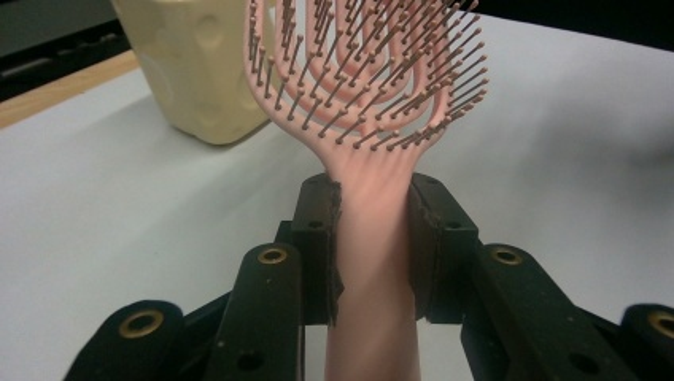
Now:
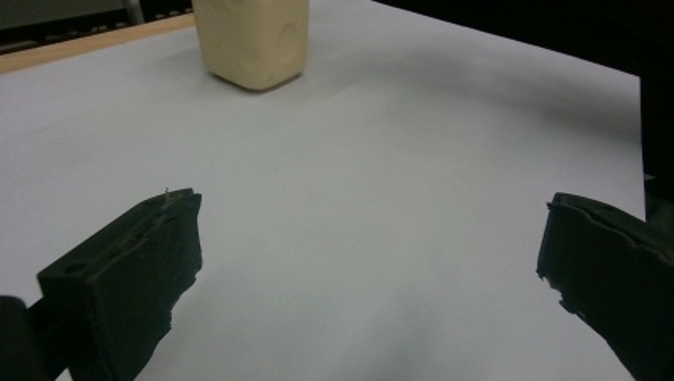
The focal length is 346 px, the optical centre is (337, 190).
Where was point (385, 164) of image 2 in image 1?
hidden
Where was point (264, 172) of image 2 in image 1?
[221, 271]
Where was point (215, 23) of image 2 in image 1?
[163, 76]
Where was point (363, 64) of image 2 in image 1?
hidden
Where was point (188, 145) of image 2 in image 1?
[136, 236]
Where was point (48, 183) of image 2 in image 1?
out of view
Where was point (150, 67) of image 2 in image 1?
[109, 123]
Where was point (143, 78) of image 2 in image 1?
[100, 140]
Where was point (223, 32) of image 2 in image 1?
[173, 86]
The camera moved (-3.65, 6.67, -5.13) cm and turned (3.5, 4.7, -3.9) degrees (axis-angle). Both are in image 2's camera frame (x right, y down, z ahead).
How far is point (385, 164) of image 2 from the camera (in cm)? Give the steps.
In image 1: hidden, so can't triangulate
Depth by eye ~ 26.2 cm
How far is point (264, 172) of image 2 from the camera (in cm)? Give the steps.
In image 1: (221, 271)
Lens distortion: small
Without the rotation = (221, 271) rotated by (-3.5, -4.7, 3.9) degrees = (180, 287)
Parallax in y = 287 - 172 = 115 px
Pixels from centre = 287 - 190 = 97 px
Depth = (focal length * move down - pixels from centre * move ahead) / parallax = (346 * 6.67 - 97 * (-5.13)) / 115 = (2307.82 - (-497.61)) / 115 = 2805.43 / 115 = 24.4 cm
